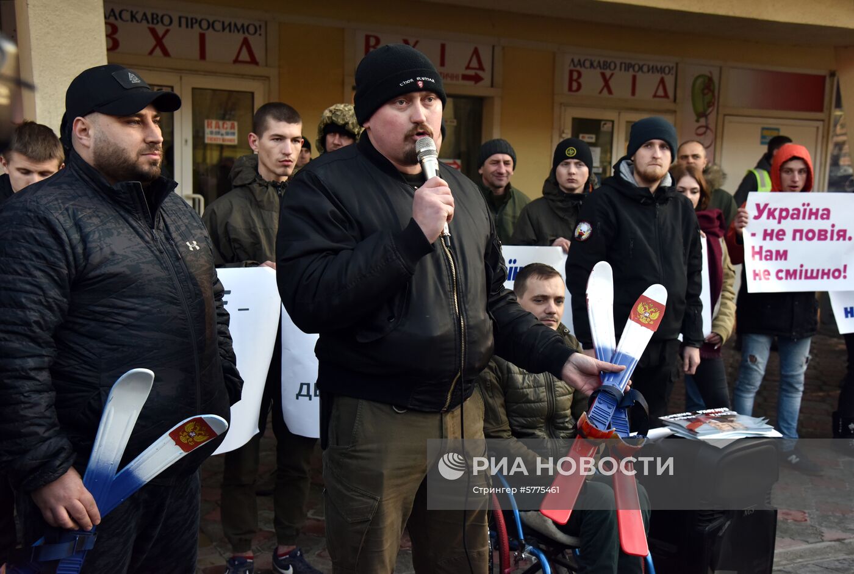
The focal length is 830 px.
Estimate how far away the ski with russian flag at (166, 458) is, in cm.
225.8
